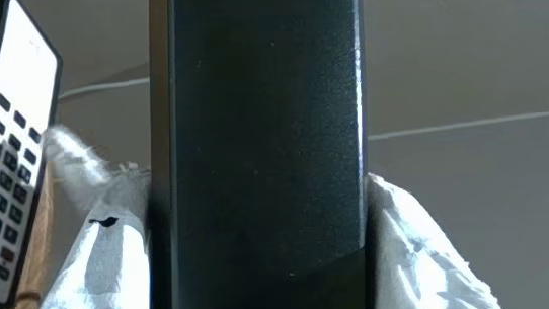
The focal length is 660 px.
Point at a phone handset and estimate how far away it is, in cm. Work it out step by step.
Pixel: (259, 106)
Edge pixels: (152, 208), (364, 205)
Apparent size = sqrt((364 - 152)^2 + (208 - 205)^2) = 212 px
True size: about 3.7 cm
Distance from the camera = focal length * true size / apparent size = 660 * 3.7 / 212 = 11.5 cm
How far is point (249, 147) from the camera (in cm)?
11.5
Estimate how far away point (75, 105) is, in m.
1.00
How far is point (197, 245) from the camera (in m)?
0.11
